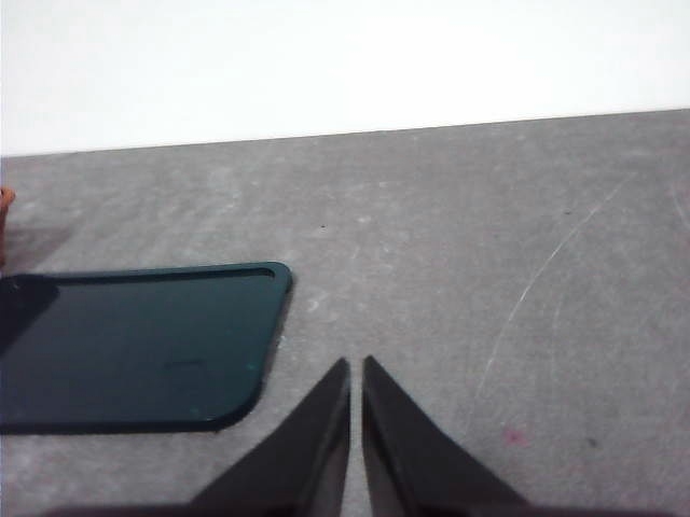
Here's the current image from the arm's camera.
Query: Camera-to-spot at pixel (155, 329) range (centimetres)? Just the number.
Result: 35
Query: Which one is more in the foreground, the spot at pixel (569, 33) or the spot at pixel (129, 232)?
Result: spot at pixel (129, 232)
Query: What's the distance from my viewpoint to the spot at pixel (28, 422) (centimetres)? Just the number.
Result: 28
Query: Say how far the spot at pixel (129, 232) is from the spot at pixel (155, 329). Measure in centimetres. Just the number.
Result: 19
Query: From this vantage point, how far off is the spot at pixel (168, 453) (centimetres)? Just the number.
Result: 26
